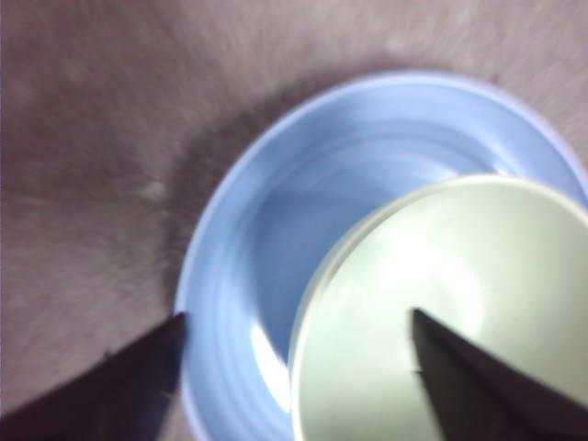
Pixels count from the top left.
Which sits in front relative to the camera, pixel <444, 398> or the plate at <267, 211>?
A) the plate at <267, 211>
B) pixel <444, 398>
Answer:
B
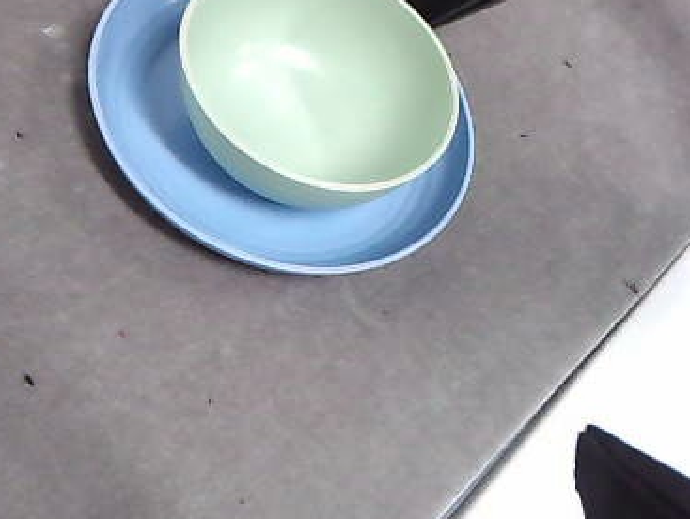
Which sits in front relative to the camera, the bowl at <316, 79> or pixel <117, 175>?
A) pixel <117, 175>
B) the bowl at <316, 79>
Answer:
A
